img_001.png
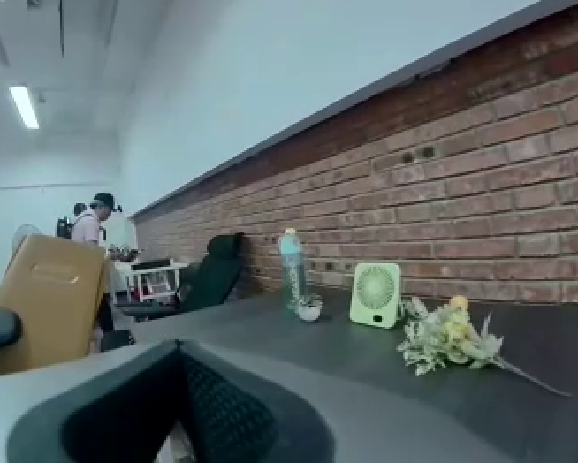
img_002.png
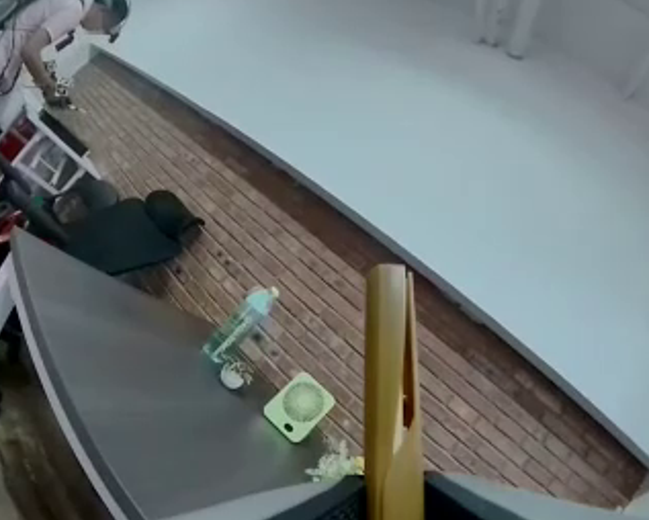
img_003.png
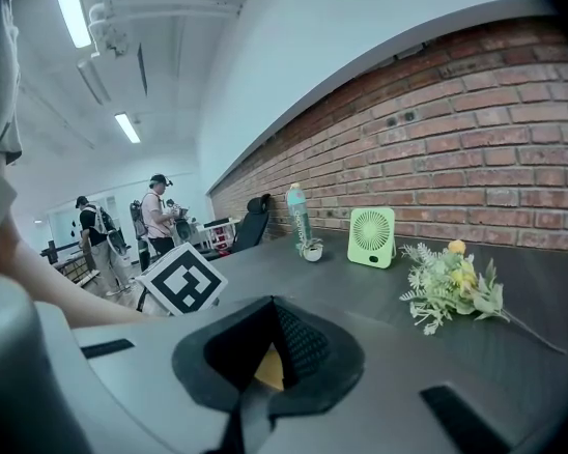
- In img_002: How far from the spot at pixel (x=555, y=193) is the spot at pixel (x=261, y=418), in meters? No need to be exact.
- 1.3 metres
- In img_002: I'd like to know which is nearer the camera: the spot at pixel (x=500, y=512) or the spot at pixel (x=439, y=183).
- the spot at pixel (x=500, y=512)
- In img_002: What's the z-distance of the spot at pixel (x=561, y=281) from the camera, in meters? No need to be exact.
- 0.9 metres
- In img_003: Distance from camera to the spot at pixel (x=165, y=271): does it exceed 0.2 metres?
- no
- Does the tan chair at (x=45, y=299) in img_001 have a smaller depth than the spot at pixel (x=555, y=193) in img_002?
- yes
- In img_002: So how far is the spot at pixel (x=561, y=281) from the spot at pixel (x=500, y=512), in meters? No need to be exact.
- 1.1 metres
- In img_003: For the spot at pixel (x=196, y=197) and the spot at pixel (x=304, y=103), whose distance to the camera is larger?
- the spot at pixel (x=196, y=197)
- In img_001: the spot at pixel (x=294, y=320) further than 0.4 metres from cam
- yes
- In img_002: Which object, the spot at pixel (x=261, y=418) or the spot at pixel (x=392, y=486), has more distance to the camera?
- the spot at pixel (x=261, y=418)
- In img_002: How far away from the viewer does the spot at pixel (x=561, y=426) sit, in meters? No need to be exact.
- 0.8 metres
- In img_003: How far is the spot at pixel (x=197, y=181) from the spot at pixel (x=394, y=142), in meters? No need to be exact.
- 4.5 metres
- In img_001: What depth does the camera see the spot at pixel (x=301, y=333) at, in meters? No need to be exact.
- 0.7 metres
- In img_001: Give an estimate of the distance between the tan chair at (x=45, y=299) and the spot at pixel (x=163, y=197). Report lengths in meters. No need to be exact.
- 2.5 metres
